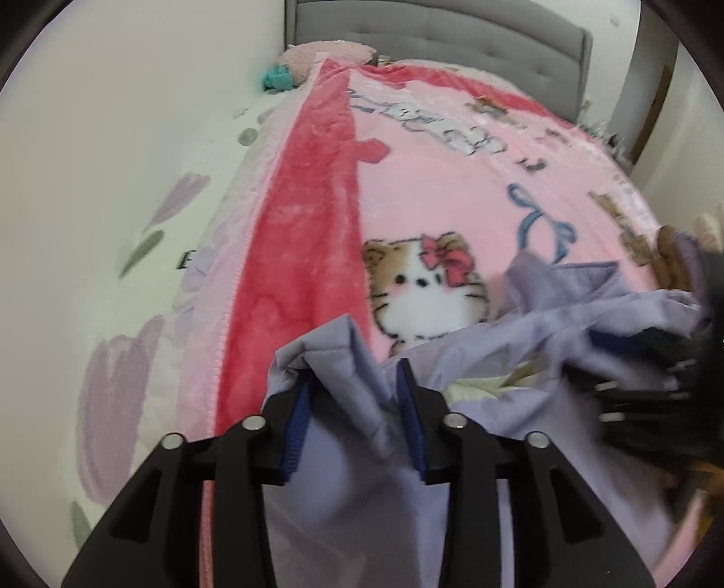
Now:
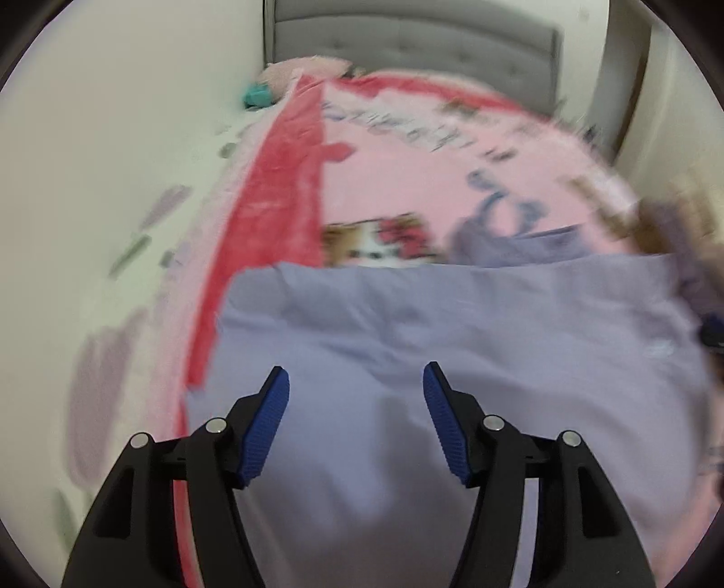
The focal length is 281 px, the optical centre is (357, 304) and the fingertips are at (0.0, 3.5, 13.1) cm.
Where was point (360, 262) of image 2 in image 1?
[407, 289]
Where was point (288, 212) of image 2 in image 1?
[323, 221]
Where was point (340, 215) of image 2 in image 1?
[381, 229]
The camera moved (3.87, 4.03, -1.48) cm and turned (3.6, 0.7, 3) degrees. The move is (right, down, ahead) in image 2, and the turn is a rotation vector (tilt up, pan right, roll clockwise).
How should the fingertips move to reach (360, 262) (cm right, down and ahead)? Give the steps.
Same point in image 1: (407, 289)
Lens distortion: small
Without the rotation = (407, 289) rotated by (-3.6, -0.7, -3) degrees = (403, 304)
Parallax in x = 403 − 360 = 43 px
Pixels from centre = 403 − 357 = 46 px
Depth = (focal length × move right − pixels from centre × move ahead) ÷ parallax = (281 × 3.87 − 46 × (-1.48)) ÷ 43 = (1087.47 − (-68.08)) ÷ 43 = 1155.55 ÷ 43 = 26.9 cm
Right of the camera = (x − centre x) × depth ÷ focal length = (360 − 357) × 26.9 ÷ 281 = 0.3 cm
Down from the camera = (y − centre y) × depth ÷ focal length = (262 − 304) × 26.9 ÷ 281 = -4.0 cm
Offset = (right, down, depth) − fingertips = (0.3, -4.0, 26.9) − (0.0, 3.5, 13.1) = (0.3, -7.5, 13.8) cm
Would closing now pinch that exact spot? no
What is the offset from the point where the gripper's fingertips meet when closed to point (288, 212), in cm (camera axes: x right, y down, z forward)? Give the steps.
Same point in image 1: (323, 221)
Lens distortion: too large to triangulate
Depth by eye ≈ 31.5 cm
Right of the camera ≈ -8.3 cm
Down from the camera ≈ -11.0 cm
Offset = (right, down, depth) − fingertips = (-8.3, -11.0, 31.5) − (0.0, 3.5, 13.1) = (-8.3, -14.5, 18.4) cm
Would closing now pinch that exact spot? no
